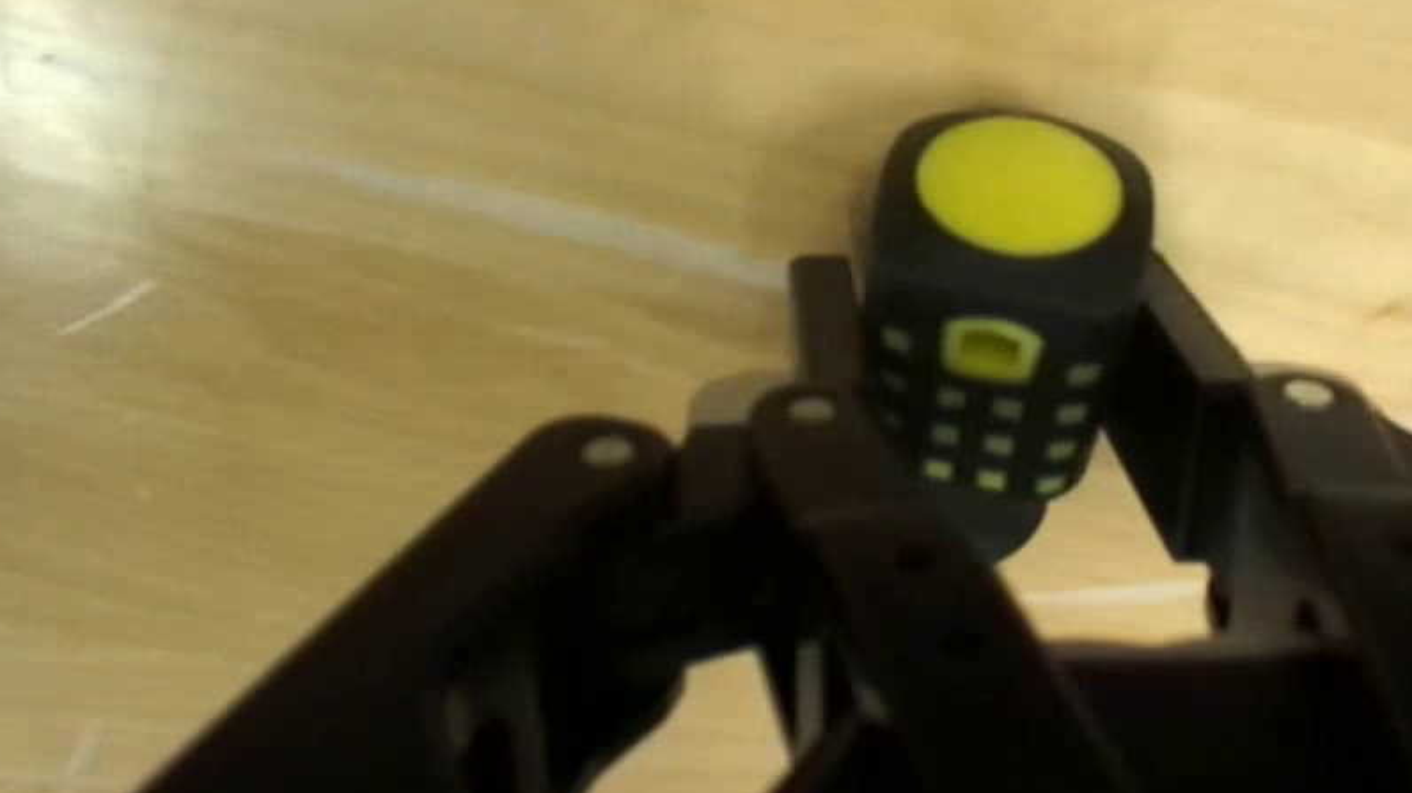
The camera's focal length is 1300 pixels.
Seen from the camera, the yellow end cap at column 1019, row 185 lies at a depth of 14.7 cm.
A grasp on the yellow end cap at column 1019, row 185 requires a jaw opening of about 2.3 cm.
